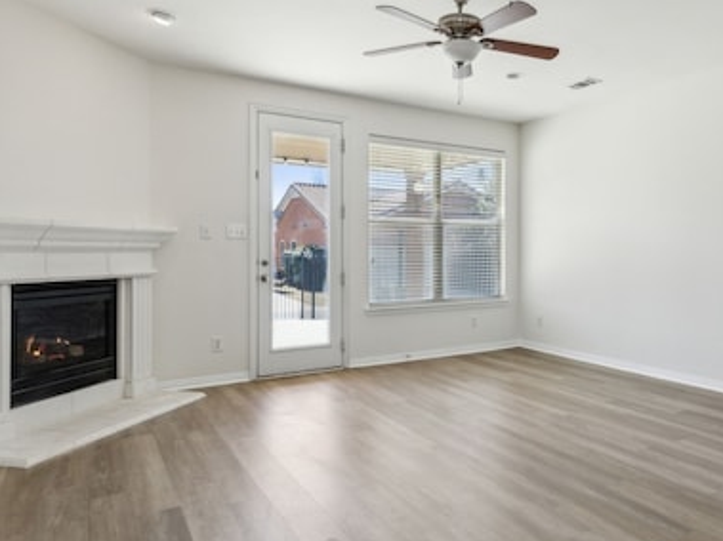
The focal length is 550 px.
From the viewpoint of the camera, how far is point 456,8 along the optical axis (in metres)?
3.40

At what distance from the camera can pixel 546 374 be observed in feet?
16.4

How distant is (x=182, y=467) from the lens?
319 cm

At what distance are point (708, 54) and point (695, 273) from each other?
183cm

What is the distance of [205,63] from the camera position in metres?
4.73

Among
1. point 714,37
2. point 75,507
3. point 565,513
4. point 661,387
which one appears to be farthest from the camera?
point 661,387

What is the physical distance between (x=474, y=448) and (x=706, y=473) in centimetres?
127

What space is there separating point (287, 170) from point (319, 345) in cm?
171

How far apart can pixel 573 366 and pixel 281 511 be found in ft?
12.1

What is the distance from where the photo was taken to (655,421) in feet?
11.5

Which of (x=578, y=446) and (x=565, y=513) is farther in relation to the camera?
(x=578, y=446)

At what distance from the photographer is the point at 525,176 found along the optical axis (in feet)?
20.9

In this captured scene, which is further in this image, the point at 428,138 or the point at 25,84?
the point at 428,138

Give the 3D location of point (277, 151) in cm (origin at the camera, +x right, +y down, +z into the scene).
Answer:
(-74, -111, 525)

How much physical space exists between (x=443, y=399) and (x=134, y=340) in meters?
2.44

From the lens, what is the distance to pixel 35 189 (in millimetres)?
3911

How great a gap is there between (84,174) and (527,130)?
15.0 feet

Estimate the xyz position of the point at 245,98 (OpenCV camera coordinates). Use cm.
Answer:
(-99, -155, 508)

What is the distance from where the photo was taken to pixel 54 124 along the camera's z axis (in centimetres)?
403

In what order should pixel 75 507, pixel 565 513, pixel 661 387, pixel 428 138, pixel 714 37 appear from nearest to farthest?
1. pixel 565 513
2. pixel 75 507
3. pixel 714 37
4. pixel 661 387
5. pixel 428 138

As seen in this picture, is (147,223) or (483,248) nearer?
(147,223)

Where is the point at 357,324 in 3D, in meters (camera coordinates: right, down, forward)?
(0.00, 0.54, 5.61)

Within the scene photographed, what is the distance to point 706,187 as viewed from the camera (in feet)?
14.1
